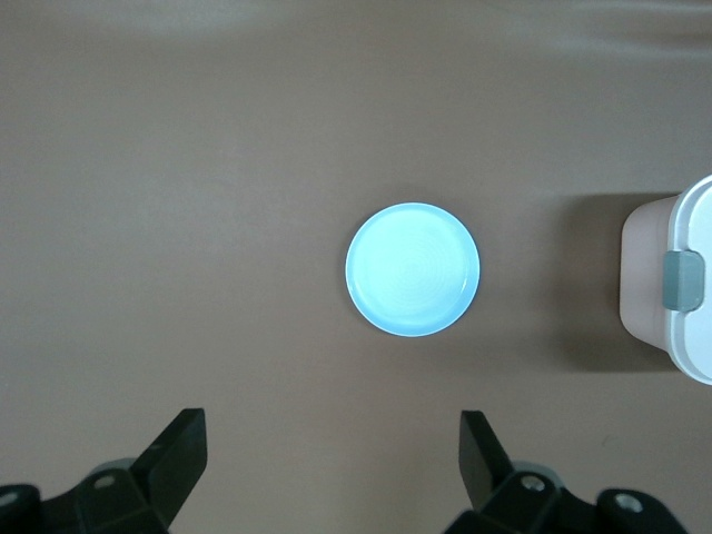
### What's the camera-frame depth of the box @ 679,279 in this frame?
Depth: 46.1cm.

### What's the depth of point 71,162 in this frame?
Depth: 60.2cm.

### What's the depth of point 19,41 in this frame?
Depth: 59.1cm.

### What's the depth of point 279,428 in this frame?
Depth: 62.9cm.

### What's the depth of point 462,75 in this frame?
Depth: 59.9cm.

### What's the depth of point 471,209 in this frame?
Depth: 61.1cm.

